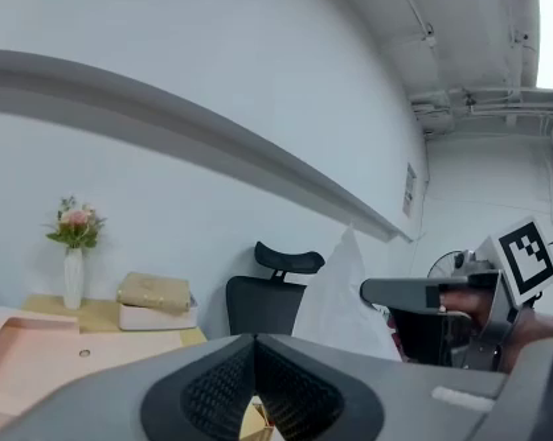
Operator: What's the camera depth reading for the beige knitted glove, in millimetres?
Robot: beige knitted glove not visible
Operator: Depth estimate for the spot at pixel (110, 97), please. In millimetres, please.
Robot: 537 mm
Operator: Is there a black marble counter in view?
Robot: no
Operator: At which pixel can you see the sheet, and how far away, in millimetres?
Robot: (340, 299), 192 mm
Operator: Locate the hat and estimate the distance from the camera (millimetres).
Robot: not in the image
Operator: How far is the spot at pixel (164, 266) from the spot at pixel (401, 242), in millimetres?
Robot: 2879 mm
